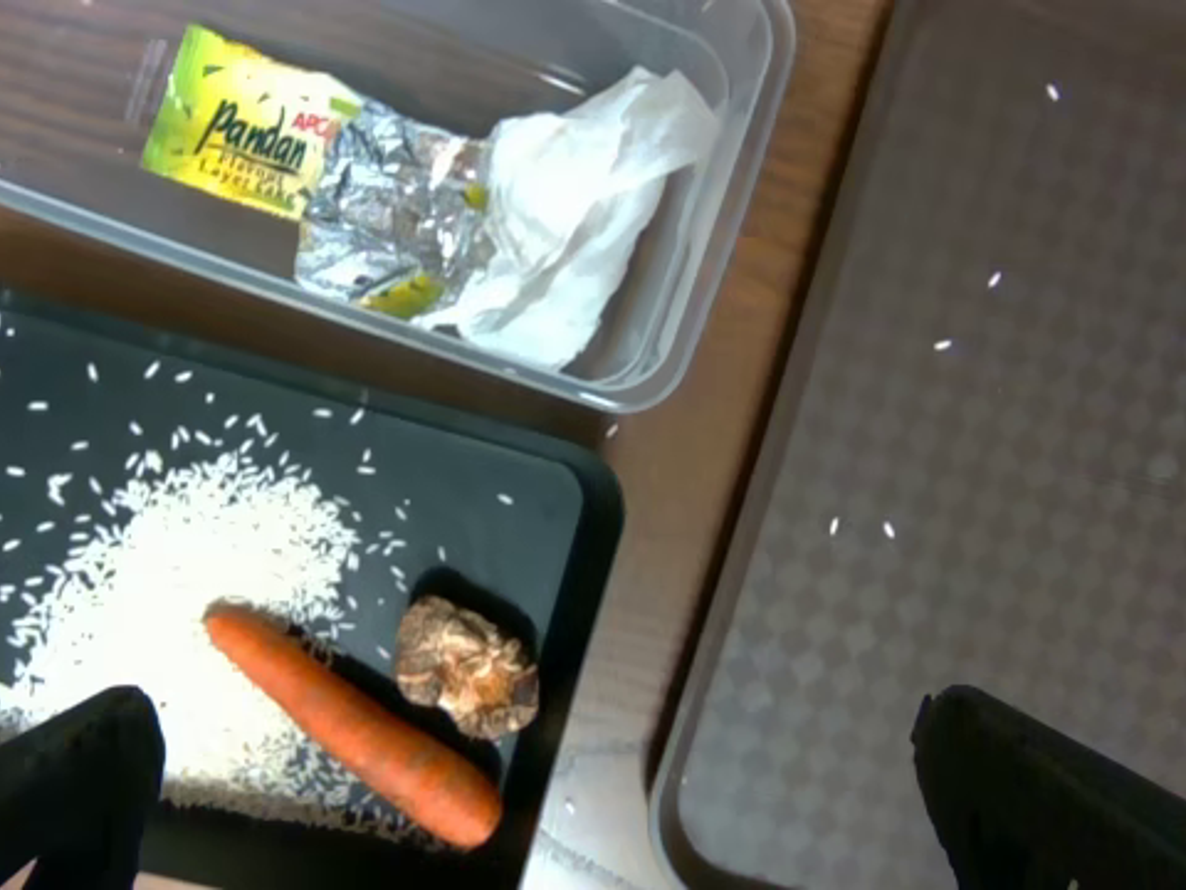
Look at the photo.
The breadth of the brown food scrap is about 36 millimeters.
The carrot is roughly 24 millimeters across.
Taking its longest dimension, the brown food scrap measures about 61 millimeters.
